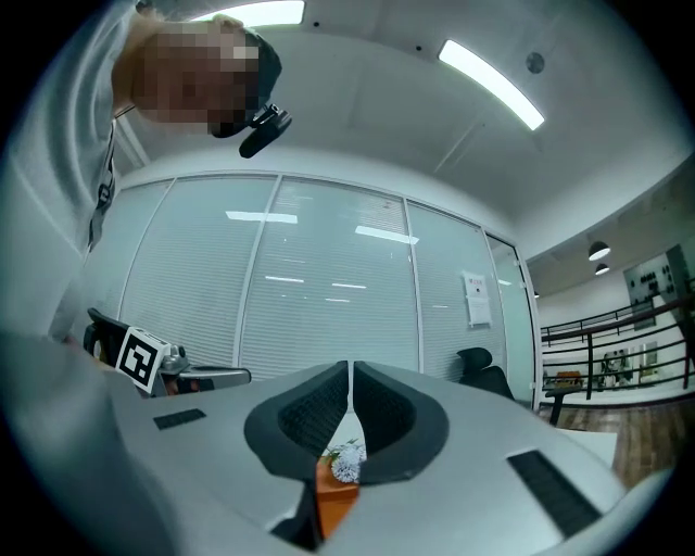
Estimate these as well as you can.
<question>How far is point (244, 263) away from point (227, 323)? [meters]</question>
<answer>0.385 m</answer>
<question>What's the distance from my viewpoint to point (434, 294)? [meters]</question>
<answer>1.206 m</answer>
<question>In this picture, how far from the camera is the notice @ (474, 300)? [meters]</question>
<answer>1.293 m</answer>
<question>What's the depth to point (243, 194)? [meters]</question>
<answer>1.102 m</answer>
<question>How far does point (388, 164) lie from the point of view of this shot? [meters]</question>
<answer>1.651 m</answer>
